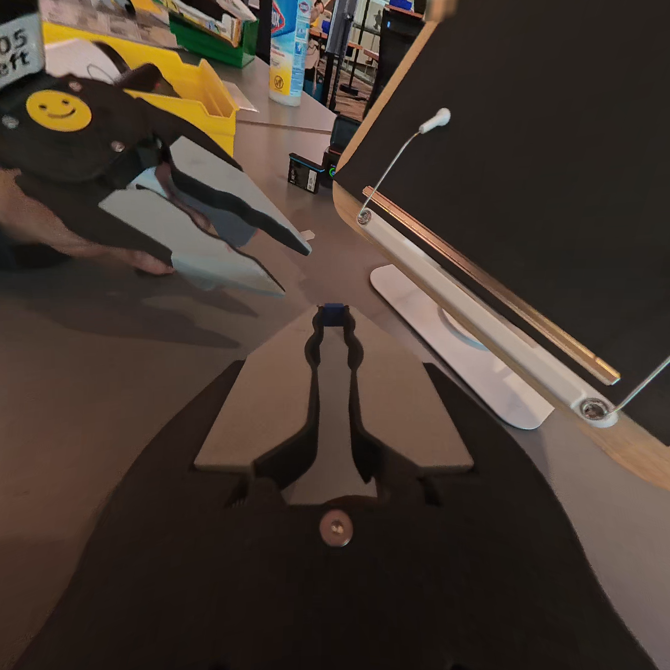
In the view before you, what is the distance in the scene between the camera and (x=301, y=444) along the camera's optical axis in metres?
0.069

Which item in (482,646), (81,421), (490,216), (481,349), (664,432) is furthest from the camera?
(481,349)

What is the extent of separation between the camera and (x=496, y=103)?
0.627 ft

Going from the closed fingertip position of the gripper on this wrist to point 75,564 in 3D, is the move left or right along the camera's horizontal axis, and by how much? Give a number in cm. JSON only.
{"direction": "left", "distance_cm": 11.9}

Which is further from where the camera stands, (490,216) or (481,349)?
(481,349)

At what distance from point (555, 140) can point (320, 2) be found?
5826 mm

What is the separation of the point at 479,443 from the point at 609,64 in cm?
23.9

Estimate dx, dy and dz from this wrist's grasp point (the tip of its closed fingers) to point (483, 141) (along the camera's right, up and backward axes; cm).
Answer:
(10.3, 12.0, -4.1)

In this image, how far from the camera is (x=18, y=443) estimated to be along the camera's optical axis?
6.01 inches

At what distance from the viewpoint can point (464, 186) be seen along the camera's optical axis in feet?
0.655

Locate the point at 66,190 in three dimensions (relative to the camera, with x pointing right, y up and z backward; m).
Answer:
(-0.133, 0.072, -0.139)

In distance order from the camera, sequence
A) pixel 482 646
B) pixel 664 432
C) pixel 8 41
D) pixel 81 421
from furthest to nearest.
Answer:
1. pixel 81 421
2. pixel 664 432
3. pixel 8 41
4. pixel 482 646

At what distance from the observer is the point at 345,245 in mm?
366

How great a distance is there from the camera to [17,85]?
0.138 m

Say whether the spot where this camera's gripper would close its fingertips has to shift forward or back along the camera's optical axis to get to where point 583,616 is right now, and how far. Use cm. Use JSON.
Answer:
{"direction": "back", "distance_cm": 11.0}

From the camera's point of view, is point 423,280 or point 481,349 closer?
point 423,280

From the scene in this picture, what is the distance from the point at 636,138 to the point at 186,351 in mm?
310

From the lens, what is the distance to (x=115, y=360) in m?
0.195

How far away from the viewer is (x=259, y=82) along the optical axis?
2.707 ft

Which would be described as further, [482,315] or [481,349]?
[481,349]

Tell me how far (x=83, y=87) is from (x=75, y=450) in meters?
0.200

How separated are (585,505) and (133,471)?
295mm

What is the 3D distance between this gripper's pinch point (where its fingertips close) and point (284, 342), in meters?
0.054

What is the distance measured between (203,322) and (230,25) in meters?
0.971

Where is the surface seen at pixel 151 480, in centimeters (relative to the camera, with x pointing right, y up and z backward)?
(-4.0, -3.1, -6.1)

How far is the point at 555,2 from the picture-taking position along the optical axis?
0.177m

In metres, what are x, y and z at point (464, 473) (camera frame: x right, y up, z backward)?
(0.029, -0.031, -0.064)
